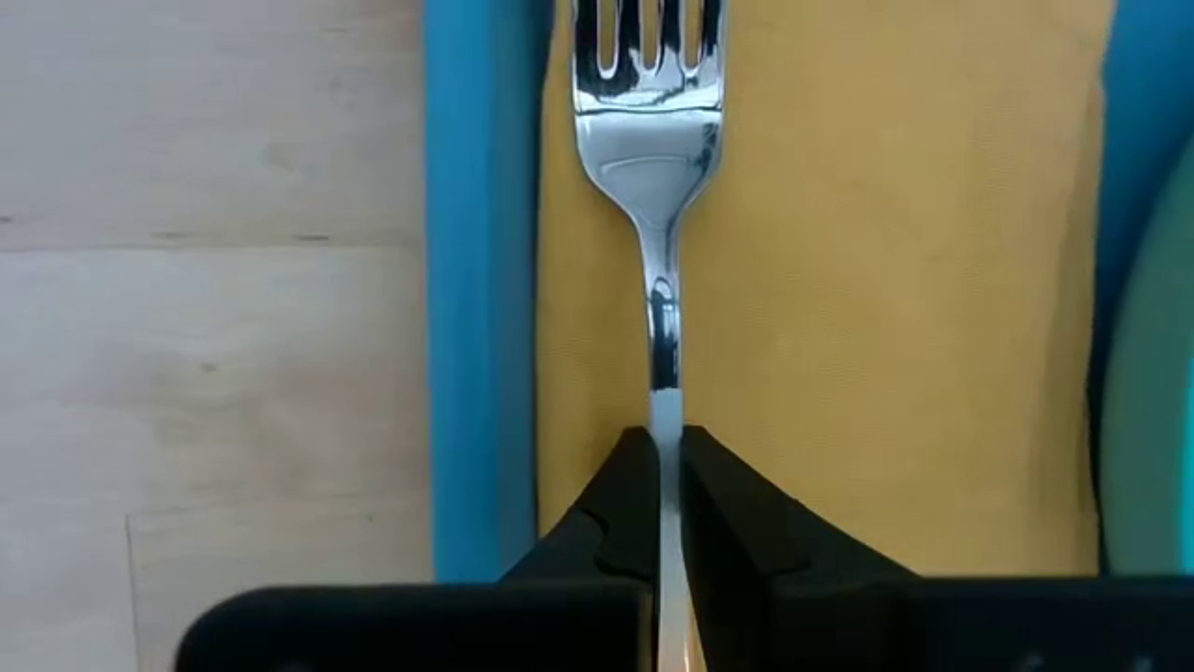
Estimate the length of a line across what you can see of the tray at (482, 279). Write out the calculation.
Physical size ≈ 1.7 cm
Opposite edges: (428, 290), (532, 290)
Size in pixels = 532 - 428 = 104 px
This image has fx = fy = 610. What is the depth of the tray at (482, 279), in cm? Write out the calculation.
Depth = focal length · physical size / size in pixels = 610 · 1.7 / 104 = 10.0 cm
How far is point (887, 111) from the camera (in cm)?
11.4
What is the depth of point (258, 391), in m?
0.10
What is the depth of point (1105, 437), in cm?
12.5
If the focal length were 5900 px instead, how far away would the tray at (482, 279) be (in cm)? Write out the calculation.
Depth = focal length · physical size / size in pixels = 5900 · 1.7 / 104 = 96.4 cm
